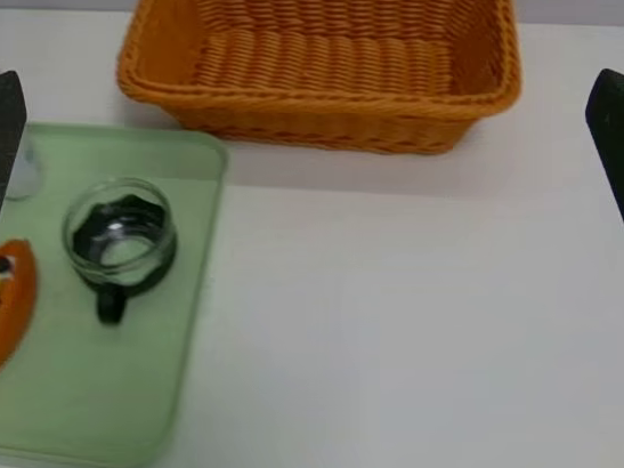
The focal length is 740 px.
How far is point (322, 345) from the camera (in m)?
0.48
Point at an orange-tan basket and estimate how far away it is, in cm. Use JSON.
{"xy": [325, 41], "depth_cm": 67.3}
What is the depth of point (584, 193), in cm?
54.5
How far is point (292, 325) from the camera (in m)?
0.49
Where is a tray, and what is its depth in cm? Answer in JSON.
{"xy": [144, 395], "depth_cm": 47.1}
